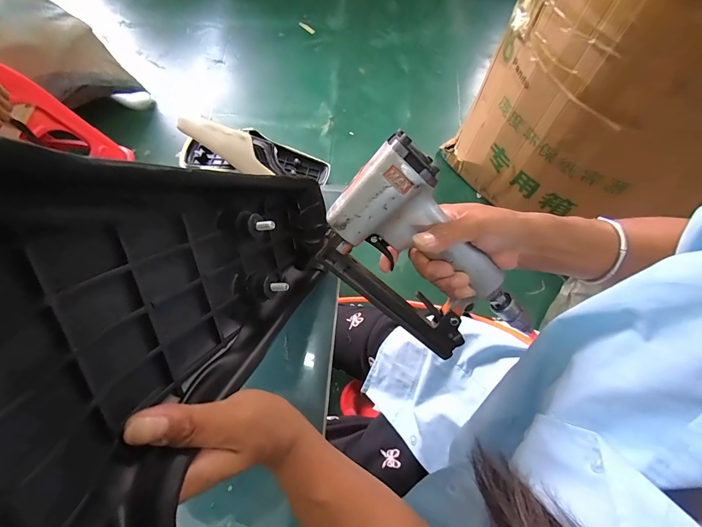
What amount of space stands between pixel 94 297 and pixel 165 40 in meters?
2.064

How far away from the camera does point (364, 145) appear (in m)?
1.409

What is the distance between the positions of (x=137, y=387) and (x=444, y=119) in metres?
1.588

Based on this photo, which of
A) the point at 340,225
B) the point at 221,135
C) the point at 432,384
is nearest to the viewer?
the point at 340,225

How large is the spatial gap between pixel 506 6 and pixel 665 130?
4.258 ft

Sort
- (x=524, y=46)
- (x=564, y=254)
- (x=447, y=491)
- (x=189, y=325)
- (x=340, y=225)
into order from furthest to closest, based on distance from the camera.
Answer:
(x=524, y=46) > (x=447, y=491) > (x=564, y=254) > (x=340, y=225) > (x=189, y=325)

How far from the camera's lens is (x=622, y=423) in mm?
206

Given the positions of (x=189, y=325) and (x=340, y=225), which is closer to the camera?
(x=189, y=325)

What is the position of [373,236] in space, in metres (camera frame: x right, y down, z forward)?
(0.019, -0.023, 0.290)

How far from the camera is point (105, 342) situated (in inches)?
6.38

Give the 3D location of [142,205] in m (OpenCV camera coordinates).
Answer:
(-0.108, -0.030, 0.175)

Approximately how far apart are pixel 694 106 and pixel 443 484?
744mm

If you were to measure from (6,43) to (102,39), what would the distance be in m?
0.605

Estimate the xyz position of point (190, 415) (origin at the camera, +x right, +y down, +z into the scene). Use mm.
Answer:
(-84, 80, 178)

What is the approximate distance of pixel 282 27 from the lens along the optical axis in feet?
5.142

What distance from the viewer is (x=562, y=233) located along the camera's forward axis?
0.976ft

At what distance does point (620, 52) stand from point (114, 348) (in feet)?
2.645

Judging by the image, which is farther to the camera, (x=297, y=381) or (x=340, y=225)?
(x=297, y=381)

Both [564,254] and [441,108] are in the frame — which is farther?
[441,108]

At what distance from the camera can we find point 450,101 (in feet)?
4.919

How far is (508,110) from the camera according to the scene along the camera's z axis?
870 mm

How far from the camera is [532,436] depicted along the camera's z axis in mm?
258

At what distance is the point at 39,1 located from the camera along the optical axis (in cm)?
121.6
